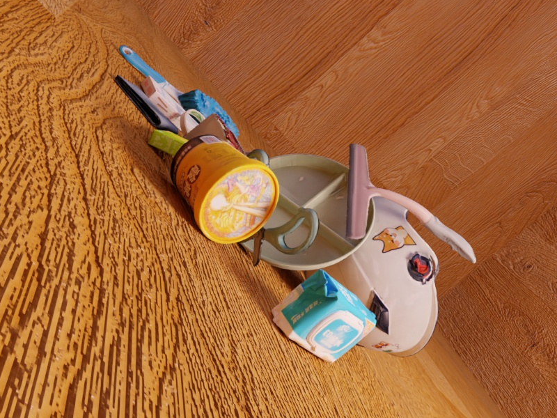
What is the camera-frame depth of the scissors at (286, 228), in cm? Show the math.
Edge pixels: (251, 150), (257, 265)
True span parallel to the image plane ≈ 15.9 cm
Apparent span = √((257 − 251)² + (265 − 150)²) = 115 px
Focal length ≈ 640 px
Depth = focal length × true span / apparent span = 640 × 15.9 / 115 = 88.5 cm
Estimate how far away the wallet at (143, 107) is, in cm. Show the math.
Edge pixels: (118, 75), (172, 132)
True span parallel to the image plane ≈ 13.9 cm
Apparent span = √((172 − 118)² + (132 − 75)²) = 79 px
Depth = focal length × true span / apparent span = 640 × 13.9 / 79 = 112.6 cm
